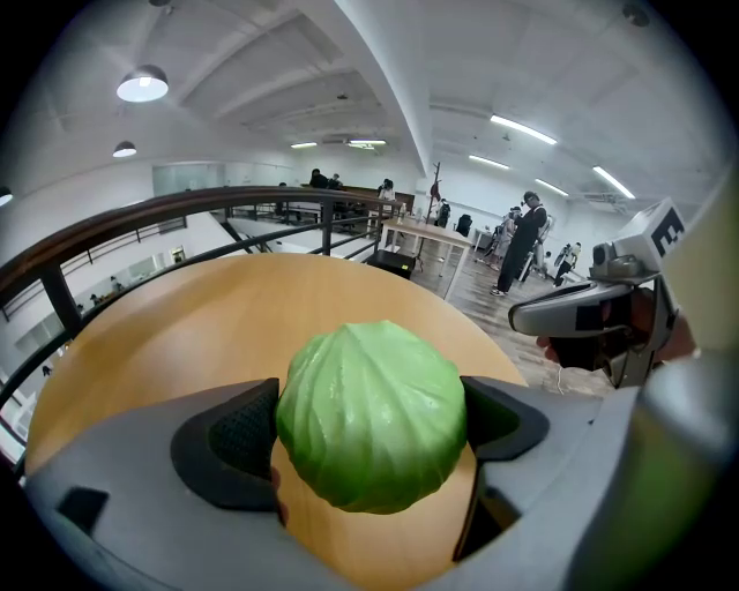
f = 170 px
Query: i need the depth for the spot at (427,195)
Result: 569.7 centimetres.
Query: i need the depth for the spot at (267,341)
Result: 25.0 centimetres.
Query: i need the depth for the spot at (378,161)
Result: 553.2 centimetres.
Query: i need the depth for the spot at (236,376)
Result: 18.6 centimetres.
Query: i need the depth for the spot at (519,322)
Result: 12.6 centimetres.
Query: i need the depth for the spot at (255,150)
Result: 468.2 centimetres.
